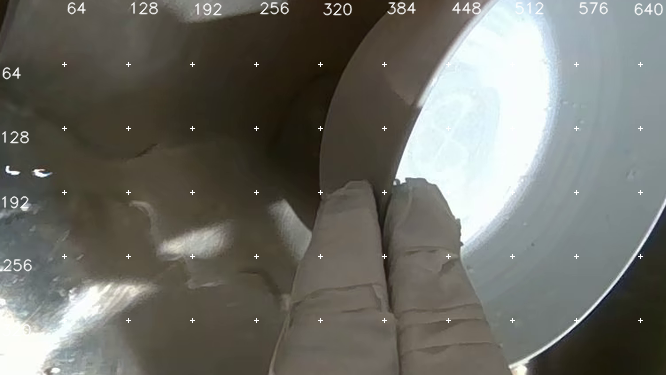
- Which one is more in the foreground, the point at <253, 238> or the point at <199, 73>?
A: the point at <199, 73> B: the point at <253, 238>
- A
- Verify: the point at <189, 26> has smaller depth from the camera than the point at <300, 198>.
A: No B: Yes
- B
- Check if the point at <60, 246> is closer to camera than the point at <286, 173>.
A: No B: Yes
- B
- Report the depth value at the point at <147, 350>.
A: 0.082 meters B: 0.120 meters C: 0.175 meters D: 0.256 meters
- C
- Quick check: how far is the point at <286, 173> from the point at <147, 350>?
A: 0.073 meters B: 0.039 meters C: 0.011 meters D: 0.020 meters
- A
